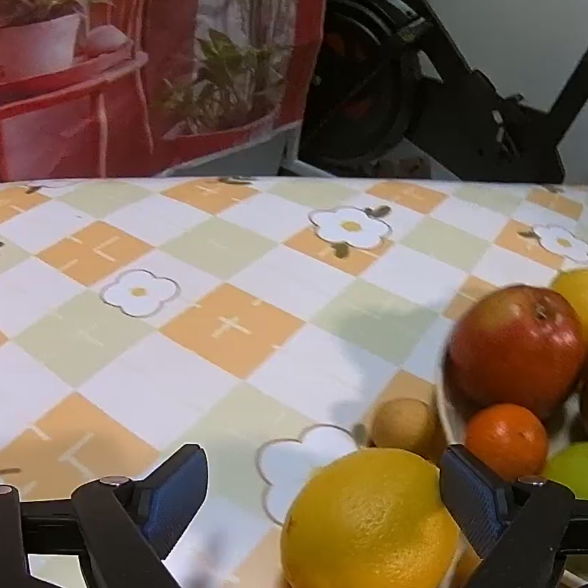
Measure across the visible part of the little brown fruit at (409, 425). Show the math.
Actual size ~ 3.1 cm
Edges: (372, 416), (445, 435)
Size in the image = sqrt((445 - 372)**2 + (435 - 416)**2) = 75 px
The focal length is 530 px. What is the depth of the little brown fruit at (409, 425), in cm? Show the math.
Depth = focal length * actual size / size in the image = 530 * 3.1 / 75 = 21.9 cm
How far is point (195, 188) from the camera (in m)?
0.38
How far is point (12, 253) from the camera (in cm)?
29.0
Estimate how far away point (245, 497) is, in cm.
20.0
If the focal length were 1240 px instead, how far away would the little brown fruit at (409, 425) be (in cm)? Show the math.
Depth = focal length * actual size / size in the image = 1240 * 3.1 / 75 = 51.3 cm
